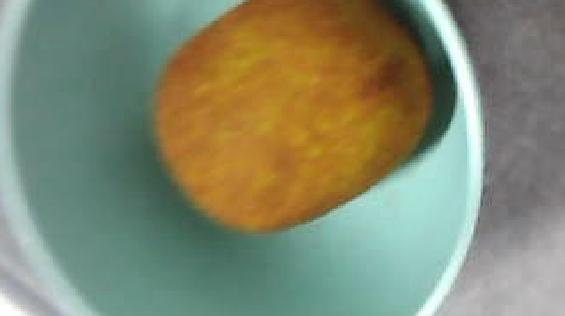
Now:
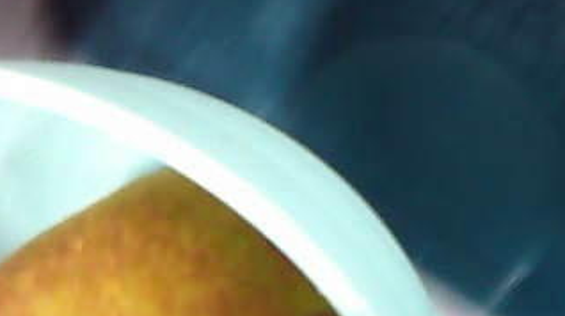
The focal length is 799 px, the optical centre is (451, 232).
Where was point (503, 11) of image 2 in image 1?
out of view
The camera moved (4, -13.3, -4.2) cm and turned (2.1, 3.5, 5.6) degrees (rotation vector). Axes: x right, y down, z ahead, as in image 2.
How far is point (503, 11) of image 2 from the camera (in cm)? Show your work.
Same point in image 1: out of view, so can't triangulate
Depth ≈ 20.9 cm
